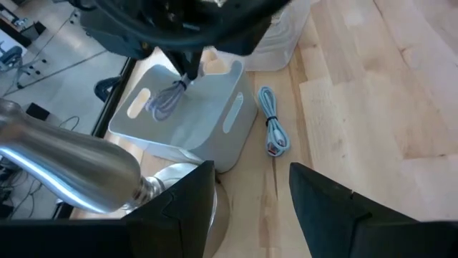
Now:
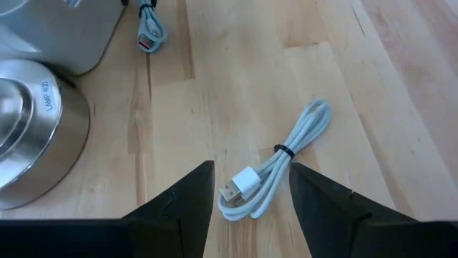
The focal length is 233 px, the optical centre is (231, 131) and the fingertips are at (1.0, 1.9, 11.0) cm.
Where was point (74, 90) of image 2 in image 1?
[220, 186]
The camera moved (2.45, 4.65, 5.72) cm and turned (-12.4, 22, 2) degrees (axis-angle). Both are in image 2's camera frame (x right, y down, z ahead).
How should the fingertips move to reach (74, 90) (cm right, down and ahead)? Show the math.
Same point in image 1: (220, 186)
Lens distortion: small
Corrected for the turn = (220, 186) rotated by (12.4, -22, -2) degrees = (126, 139)
Parallax in x = 126 - 74 = 52 px
Pixels from centre = 126 - 231 = -105 px
Depth = (focal length * move right - pixels from centre * move ahead) / parallax = (233 * 2.45 - (-105) * 5.72) / 52 = (570.85 - (-600.6)) / 52 = 1171.45 / 52 = 22.5 cm
Right of the camera = (x - centre x) * depth / focal length = (74 - 231) * 22.5 / 233 = -15.2 cm
Down from the camera = (y - centre y) * depth / focal length = (90 - 131) * 22.5 / 233 = -4.0 cm
From the fingertips = (right, down, depth) - fingertips = (-15.2, -4.0, 22.5) - (1.0, 1.9, 11.0) = (-16.2, -5.9, 11.5) cm
Between the fingers? no
